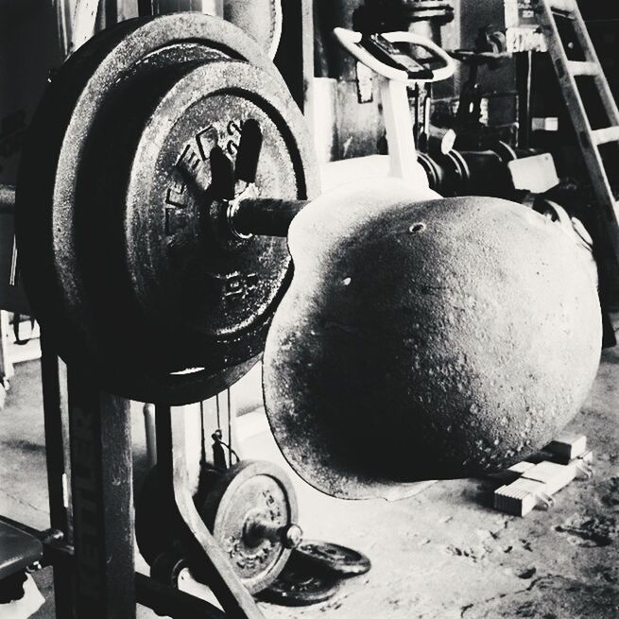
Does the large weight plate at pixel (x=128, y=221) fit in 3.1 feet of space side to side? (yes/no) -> yes
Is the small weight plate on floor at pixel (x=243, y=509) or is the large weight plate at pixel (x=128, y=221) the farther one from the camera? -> small weight plate on floor
